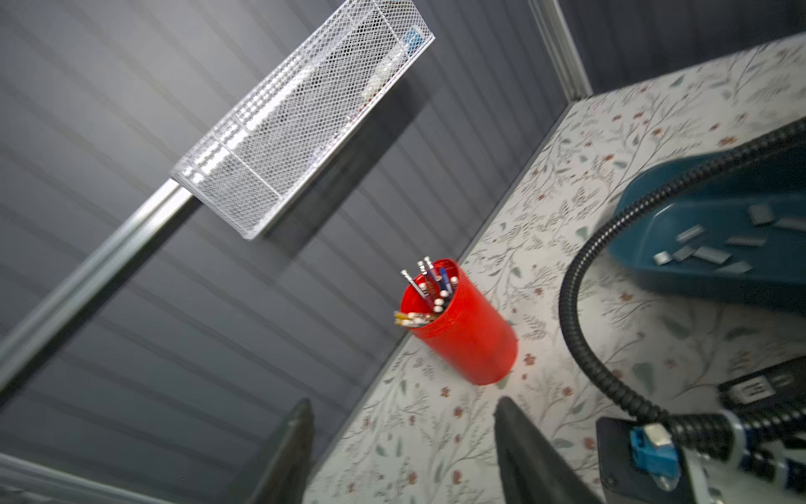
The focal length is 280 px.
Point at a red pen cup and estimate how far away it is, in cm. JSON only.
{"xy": [466, 332], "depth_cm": 35.9}
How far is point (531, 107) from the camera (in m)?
0.713
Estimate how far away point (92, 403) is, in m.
0.407
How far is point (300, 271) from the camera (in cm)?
51.4
